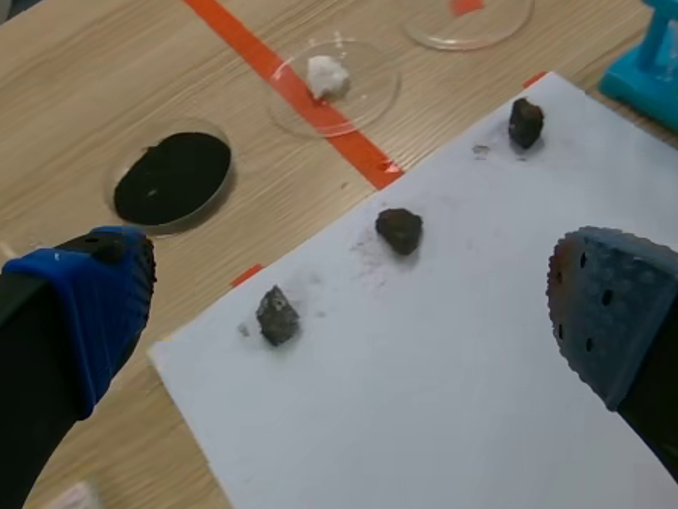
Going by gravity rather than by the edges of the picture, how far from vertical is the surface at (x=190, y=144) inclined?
87 deg.
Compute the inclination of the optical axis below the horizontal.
57 deg.
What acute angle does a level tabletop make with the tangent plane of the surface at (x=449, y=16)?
1 deg.
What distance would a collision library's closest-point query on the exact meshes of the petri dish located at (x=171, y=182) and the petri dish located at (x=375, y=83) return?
3 cm.
